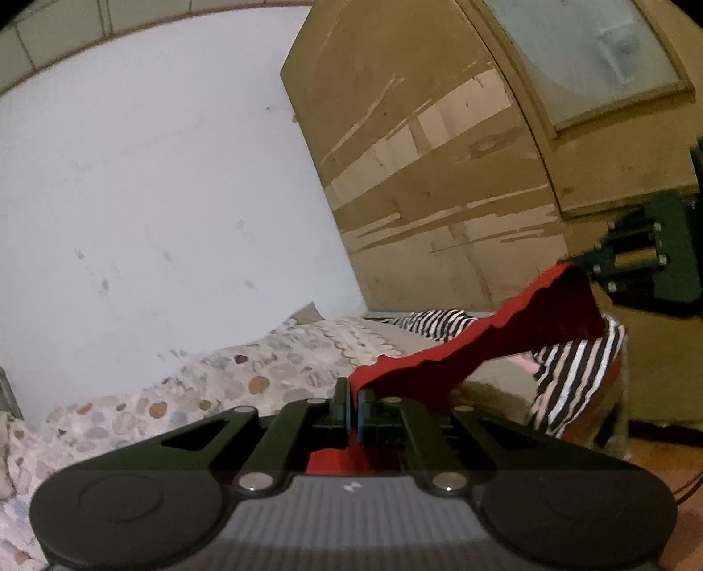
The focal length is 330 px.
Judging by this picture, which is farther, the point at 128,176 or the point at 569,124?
the point at 128,176

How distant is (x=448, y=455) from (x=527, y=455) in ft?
0.064

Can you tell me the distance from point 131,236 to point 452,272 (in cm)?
156.4

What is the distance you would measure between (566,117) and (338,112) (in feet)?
3.639

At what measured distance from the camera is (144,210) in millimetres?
1478

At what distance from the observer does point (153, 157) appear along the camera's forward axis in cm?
150.2

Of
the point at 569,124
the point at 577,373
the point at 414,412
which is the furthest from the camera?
the point at 569,124

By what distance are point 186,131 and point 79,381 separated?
1.499 metres

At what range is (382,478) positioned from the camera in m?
0.057

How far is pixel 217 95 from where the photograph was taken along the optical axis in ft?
5.435

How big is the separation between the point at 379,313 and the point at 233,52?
1.945 metres

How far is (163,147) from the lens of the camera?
1.527 meters

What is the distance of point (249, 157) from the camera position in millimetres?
1730

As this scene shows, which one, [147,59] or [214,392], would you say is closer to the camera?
[214,392]

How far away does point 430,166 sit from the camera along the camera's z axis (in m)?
1.102

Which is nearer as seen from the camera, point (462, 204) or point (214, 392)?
point (214, 392)

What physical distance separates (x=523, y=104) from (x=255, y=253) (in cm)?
143.6

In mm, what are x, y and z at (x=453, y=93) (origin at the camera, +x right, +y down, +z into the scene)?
(317, -608, 878)

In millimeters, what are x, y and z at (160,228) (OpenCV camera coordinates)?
(-999, -310, 1512)

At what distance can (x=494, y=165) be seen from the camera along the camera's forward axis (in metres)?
0.872

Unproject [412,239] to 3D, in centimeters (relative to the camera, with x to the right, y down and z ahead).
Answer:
(25.4, -19.4, 135.6)

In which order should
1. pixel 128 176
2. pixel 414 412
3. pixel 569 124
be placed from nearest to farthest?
1. pixel 414 412
2. pixel 569 124
3. pixel 128 176

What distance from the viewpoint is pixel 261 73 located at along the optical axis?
176.7 cm
